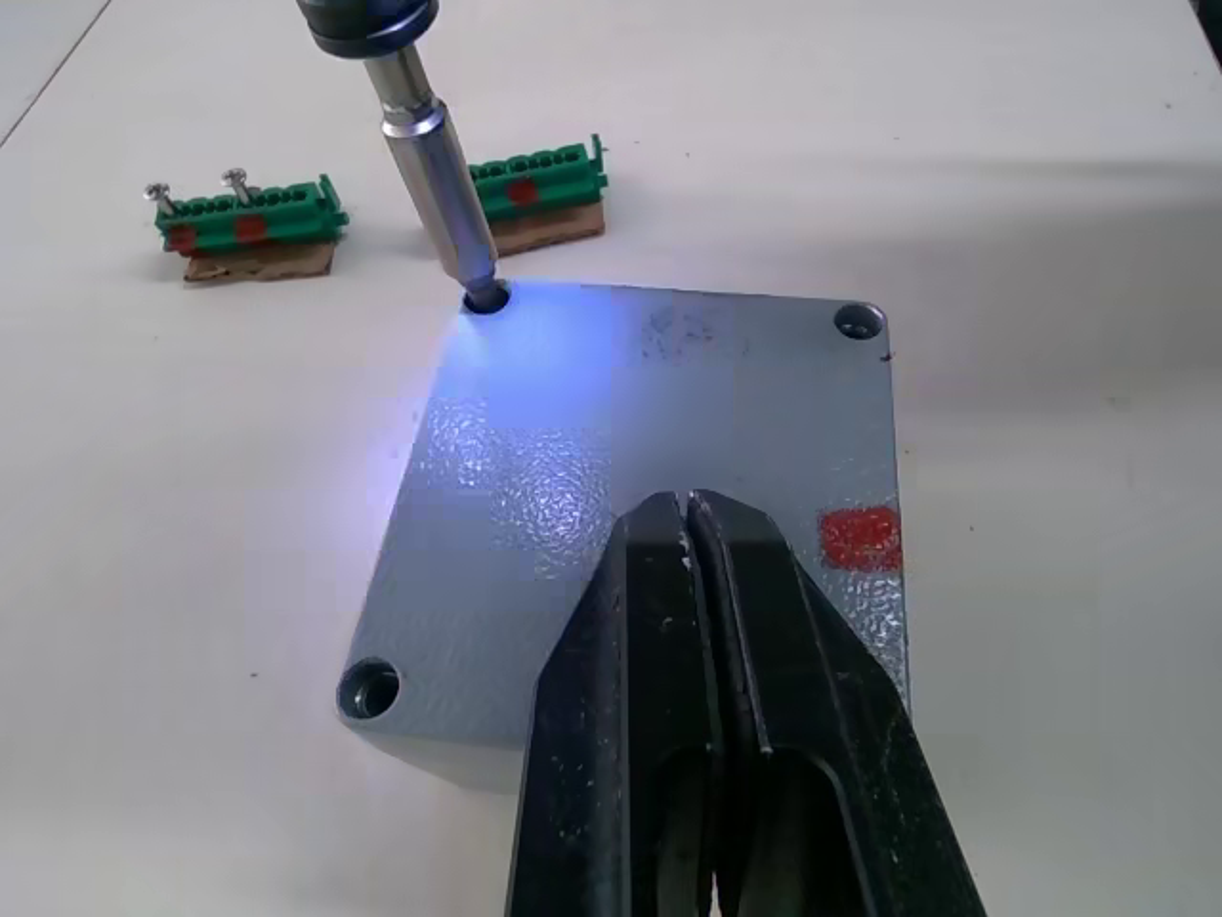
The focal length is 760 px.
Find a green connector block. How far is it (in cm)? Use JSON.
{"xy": [548, 180], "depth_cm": 20.1}
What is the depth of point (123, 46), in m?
0.266
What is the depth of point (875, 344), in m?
0.118
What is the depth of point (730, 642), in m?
0.068
